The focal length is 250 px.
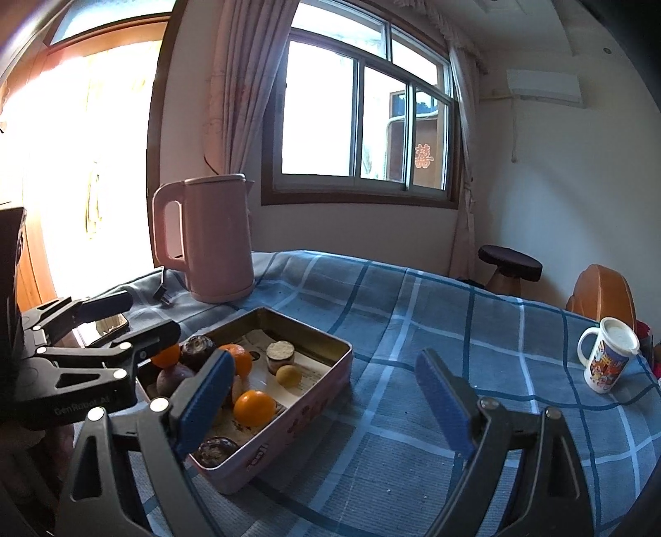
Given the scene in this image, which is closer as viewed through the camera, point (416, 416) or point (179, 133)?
point (416, 416)

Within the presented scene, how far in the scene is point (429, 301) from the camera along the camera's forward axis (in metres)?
0.401

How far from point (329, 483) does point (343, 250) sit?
1.432m

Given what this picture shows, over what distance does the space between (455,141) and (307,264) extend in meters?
2.241

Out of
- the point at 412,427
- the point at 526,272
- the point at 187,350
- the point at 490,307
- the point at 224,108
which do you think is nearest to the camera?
the point at 412,427

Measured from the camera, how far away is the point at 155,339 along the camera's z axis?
0.418 feet

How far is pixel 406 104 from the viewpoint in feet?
4.914

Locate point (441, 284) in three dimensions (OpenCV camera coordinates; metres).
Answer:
(0.210, 0.004, 0.412)

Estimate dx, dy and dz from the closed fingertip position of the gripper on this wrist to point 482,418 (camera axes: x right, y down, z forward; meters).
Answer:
(0.056, 0.012, -0.063)

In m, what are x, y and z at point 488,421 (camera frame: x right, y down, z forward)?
(0.057, 0.047, 0.063)

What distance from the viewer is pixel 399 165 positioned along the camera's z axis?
1.701 meters

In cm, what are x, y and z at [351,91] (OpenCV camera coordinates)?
(18.4, -121.2, 125.9)

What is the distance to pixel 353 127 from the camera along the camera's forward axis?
1.353 m

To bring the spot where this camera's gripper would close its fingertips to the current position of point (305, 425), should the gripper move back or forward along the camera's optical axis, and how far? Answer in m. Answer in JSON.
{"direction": "forward", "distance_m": 0.080}

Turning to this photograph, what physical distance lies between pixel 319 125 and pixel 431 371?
1493 mm

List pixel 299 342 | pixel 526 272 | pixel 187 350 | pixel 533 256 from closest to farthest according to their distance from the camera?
pixel 187 350, pixel 299 342, pixel 526 272, pixel 533 256

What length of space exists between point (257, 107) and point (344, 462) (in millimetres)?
1162

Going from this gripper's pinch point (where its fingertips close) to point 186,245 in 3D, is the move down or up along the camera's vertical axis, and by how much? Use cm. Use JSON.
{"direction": "up", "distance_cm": 10.4}

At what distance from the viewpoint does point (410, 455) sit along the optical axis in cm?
18.0

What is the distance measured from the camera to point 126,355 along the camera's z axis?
0.338 feet

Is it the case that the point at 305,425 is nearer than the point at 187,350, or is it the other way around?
the point at 305,425

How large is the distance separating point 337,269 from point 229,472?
0.394 meters

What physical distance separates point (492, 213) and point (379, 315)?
2.416 meters

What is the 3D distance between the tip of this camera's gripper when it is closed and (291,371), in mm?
145

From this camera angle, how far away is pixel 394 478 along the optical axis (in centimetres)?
15.8

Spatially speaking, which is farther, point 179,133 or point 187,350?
point 179,133

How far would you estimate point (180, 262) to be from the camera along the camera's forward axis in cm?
42.4
